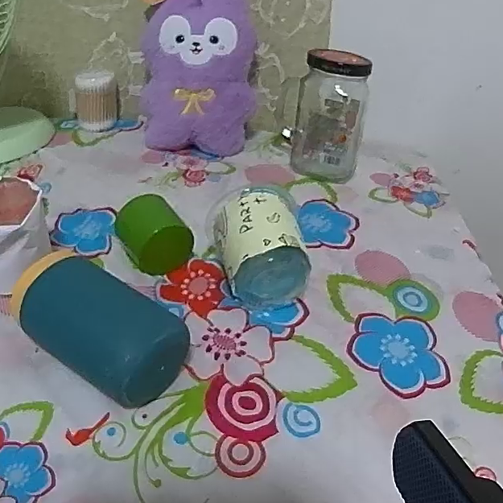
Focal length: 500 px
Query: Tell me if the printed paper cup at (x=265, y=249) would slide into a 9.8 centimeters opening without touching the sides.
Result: yes
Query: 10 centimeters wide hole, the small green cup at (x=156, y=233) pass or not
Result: yes
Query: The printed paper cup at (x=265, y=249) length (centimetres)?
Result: 9.2 centimeters
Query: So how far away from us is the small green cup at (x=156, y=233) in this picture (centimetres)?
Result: 37.4 centimeters
